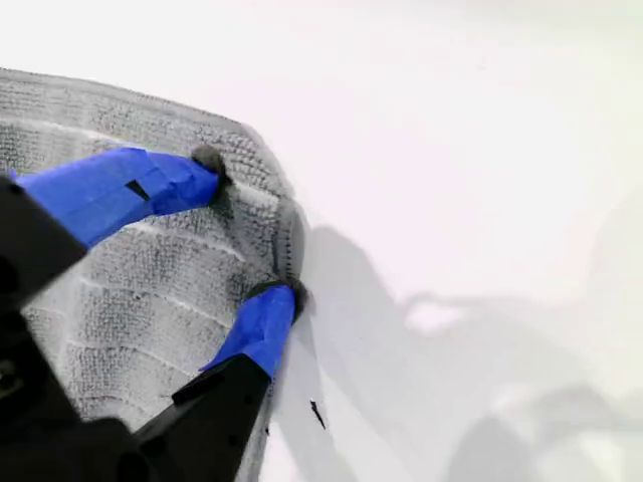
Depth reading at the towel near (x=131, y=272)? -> 6.8 inches
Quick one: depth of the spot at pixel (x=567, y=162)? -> 4.2 inches
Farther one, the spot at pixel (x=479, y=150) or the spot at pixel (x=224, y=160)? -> The spot at pixel (x=224, y=160)
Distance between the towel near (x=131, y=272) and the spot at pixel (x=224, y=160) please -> 2.4 inches
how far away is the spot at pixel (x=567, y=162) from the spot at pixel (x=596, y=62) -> 0.9 inches
